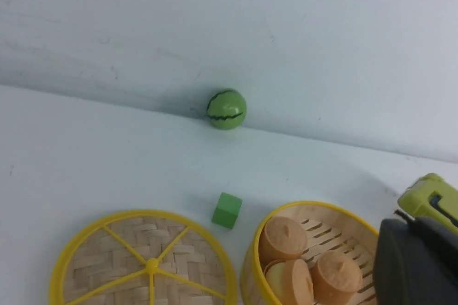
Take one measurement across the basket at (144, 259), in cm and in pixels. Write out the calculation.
Real size ≈ 21.0 cm
Edges: (59, 257), (227, 257)
Apparent size = 227 − 59 = 168 px
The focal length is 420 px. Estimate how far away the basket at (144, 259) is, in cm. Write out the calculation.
Distance = focal length × real size ÷ apparent size = 420 × 21.0 ÷ 168 = 52.5 cm
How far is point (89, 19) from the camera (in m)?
0.665
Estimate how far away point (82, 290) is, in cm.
47.5
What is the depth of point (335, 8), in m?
0.690
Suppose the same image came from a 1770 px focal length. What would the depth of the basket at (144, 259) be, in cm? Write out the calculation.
Distance = focal length × real size ÷ apparent size = 1770 × 21.0 ÷ 168 = 221.2 cm
